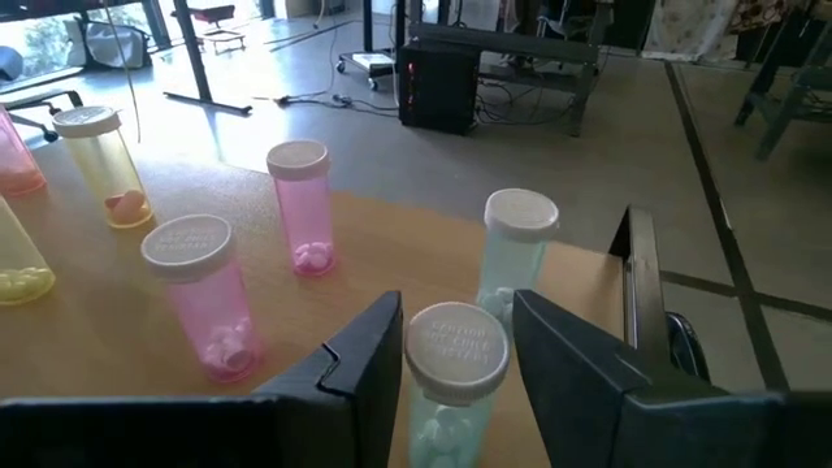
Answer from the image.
Operator: When rendering a z-buffer whose values increase with distance from the camera, which has the smaller value, the white cap at (458, 339) or the yellow bottle at (27, 277)?
Robot: the white cap
Operator: Which side of the white cap at (458, 339) is the inner side, facing the pink white-capped bottle at (299, 157), in the image, right or left?
Robot: left
Operator: If the pink white-capped bottle at (299, 157) and the yellow bottle at (27, 277) swapped places, which one would move rightward in the picture, the yellow bottle at (27, 277) or the pink white-capped bottle at (299, 157)?
Robot: the yellow bottle
Operator: If the picture were flipped upside down, would the pink white-capped bottle at (299, 157) be above the yellow bottle at (27, 277)?
Robot: no
Operator: If the wrist camera rolled 180 degrees about its lens axis, on which side of the yellow bottle at (27, 277) would the white cap at (458, 339) appear, right or left?
Robot: left
Operator: Suppose a leash fixed at the camera lets a toy go as far as the white cap at (458, 339) at most. Could the toy get to the pink white-capped bottle at (299, 157)?
Robot: no
